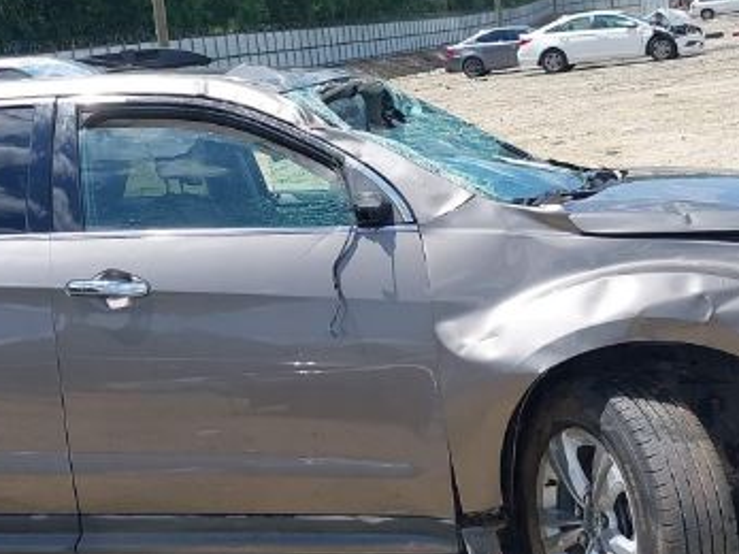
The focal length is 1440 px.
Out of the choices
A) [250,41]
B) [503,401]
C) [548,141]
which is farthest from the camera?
[250,41]

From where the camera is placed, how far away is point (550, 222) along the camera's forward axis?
13.6 ft

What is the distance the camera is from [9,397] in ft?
14.2

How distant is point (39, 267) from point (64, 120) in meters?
0.51

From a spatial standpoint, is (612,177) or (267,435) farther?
(612,177)

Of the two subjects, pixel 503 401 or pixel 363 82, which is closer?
pixel 503 401

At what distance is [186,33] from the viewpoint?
5474cm

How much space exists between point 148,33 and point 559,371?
4910 centimetres

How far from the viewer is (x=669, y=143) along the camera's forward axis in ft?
56.7

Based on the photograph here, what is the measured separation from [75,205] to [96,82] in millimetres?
428

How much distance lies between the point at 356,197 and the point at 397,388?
579mm

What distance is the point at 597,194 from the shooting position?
449 cm

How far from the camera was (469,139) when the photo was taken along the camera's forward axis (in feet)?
18.1

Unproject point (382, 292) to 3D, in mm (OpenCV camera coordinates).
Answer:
(36, 44, 4136)

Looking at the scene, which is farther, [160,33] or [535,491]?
[160,33]

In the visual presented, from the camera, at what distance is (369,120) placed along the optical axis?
5.08 metres

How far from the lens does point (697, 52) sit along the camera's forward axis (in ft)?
135

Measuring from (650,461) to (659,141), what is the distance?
46.8ft

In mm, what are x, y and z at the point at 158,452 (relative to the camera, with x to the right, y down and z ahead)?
(-622, 516, 4261)

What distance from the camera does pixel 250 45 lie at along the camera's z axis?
56.0m

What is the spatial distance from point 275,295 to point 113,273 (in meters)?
0.50

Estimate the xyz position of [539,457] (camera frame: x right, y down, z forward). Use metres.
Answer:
(0.48, 0.51, 4.13)

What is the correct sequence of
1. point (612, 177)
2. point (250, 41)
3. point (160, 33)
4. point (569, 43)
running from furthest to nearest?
point (250, 41) > point (569, 43) > point (160, 33) > point (612, 177)
